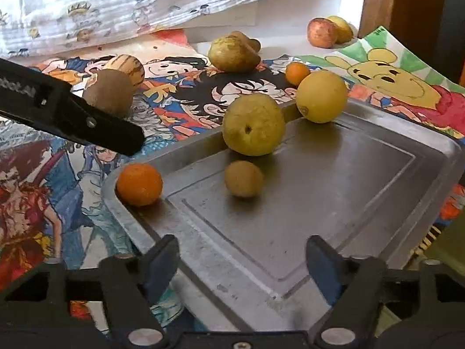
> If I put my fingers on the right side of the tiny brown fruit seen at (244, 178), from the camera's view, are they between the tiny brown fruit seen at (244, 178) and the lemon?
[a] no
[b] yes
b
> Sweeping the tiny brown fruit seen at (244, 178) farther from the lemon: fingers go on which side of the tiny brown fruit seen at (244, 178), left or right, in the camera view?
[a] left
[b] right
b
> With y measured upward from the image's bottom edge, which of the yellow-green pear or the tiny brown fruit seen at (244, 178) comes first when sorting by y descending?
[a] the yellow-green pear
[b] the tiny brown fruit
a
